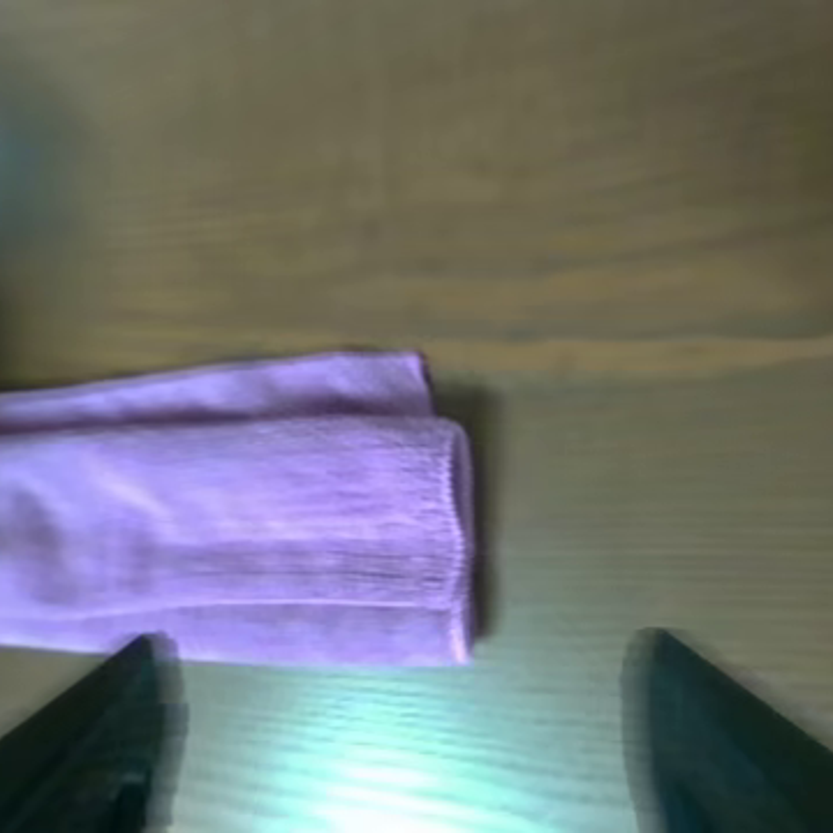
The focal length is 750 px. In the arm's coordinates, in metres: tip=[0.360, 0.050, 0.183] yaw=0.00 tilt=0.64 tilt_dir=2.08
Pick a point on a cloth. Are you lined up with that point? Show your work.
Cloth: pixel (223, 507)
Where the gripper would land if it went straight down: (576, 569)
Gap right in the image: about -0.148 m
Gap up in the image: about 0.021 m
Image right, in the arm's axes = (cos(yaw), sin(yaw)) = (cos(0.00), sin(0.00)) = (1.000, 0.000)
Image up, in the arm's axes = (-sin(yaw), cos(yaw)) = (0.000, 1.000)
Move = gap right * image right + gap up * image up = -0.148 * (1.000, 0.000) + 0.021 * (0.000, 1.000) = (-0.148, 0.021) m
Goal = tip + move = (0.360, 0.050) + (-0.148, 0.021) = (0.212, 0.071) m
Distance to move = sqrt((-0.148)^2 + 0.021^2) = 0.149 m
Lined up (within 0.02 m)? 0.149 >= 0.02, so no
